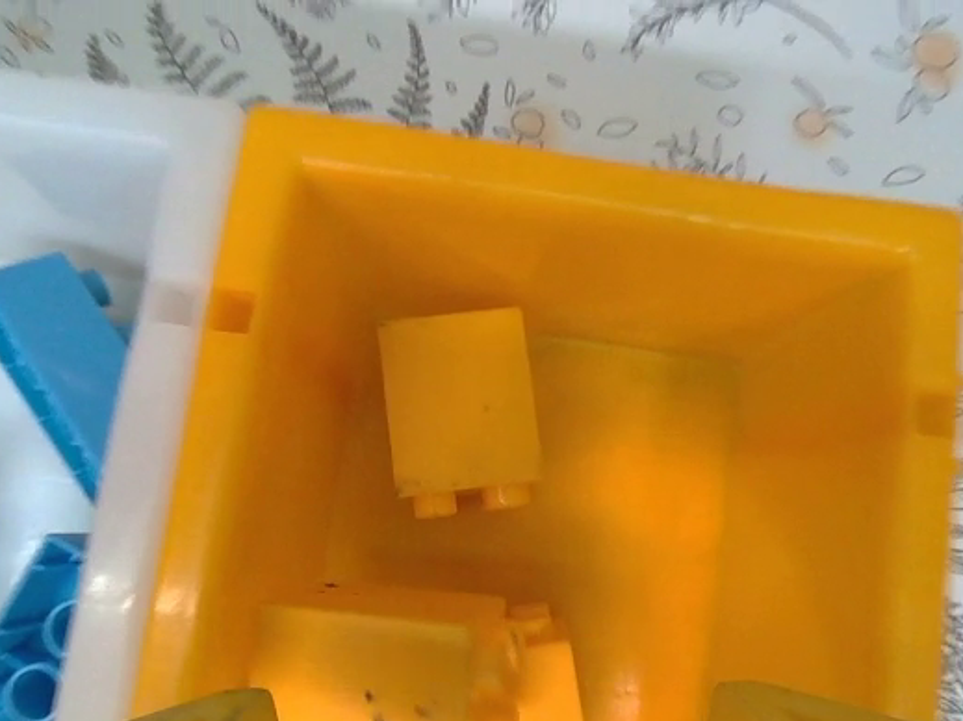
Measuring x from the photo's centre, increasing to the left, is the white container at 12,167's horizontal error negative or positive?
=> positive
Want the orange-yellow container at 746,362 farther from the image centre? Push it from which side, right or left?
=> left
